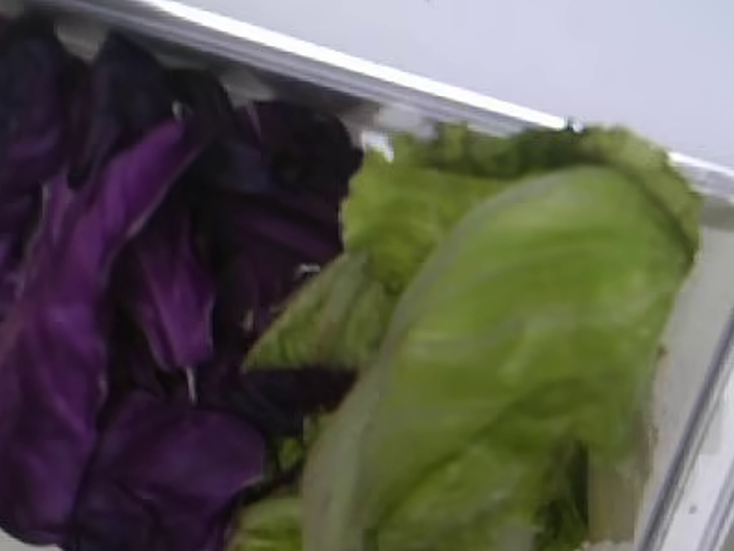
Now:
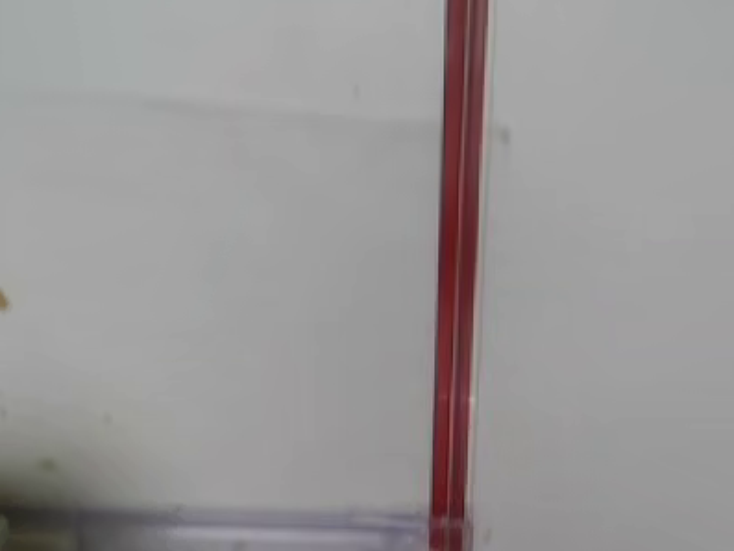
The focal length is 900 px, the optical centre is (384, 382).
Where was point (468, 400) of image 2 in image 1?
out of view
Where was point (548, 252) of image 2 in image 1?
out of view
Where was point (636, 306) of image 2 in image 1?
out of view
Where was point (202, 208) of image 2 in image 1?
out of view
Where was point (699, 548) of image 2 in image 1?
out of view
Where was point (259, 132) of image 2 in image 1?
out of view
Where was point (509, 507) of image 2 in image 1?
out of view
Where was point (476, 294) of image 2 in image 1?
out of view
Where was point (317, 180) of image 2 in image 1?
out of view
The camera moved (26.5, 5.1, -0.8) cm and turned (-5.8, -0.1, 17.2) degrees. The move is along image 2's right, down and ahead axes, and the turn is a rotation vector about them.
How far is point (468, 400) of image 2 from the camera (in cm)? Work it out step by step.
Match in image 1: out of view, so can't triangulate
Estimated depth ≈ 25.4 cm
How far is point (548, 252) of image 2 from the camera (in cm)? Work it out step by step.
Match in image 1: out of view, so can't triangulate
Estimated depth ≈ 24.1 cm
